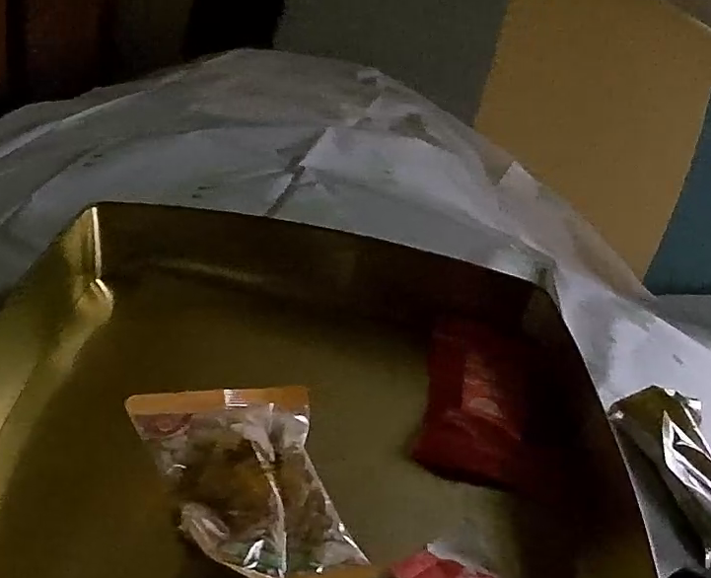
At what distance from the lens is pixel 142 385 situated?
10.98 inches

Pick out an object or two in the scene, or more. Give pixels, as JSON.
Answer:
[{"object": "clear snack packet", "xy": [248, 491]}]

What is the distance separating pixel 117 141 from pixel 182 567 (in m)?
0.421

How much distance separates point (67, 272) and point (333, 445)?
0.166m

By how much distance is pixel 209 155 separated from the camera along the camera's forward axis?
51.8 centimetres

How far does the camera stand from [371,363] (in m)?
0.337

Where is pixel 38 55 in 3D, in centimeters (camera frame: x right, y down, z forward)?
(-60.7, -53.4, 110.0)

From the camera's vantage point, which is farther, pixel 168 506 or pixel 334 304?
pixel 334 304

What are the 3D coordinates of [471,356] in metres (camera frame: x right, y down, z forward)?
(0.065, 0.035, 0.337)

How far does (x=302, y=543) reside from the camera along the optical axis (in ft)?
0.674

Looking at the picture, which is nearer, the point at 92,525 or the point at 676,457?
the point at 92,525

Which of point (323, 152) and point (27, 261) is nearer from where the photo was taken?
point (27, 261)

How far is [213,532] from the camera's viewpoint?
189 millimetres

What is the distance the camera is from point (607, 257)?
100.7cm

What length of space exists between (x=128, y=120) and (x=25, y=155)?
13.4cm

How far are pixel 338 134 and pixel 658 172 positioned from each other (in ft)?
2.137

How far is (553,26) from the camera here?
0.944 m

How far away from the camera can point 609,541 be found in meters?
0.234
